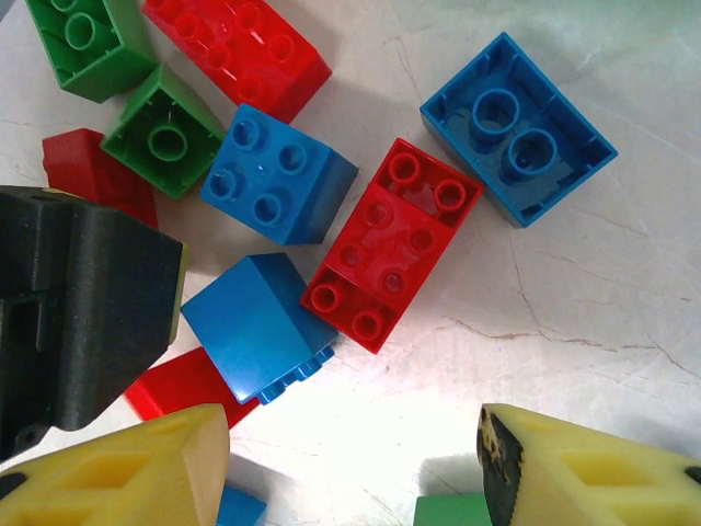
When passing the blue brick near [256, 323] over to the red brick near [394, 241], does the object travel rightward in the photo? yes
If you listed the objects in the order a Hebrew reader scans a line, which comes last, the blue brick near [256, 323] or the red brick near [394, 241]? the blue brick
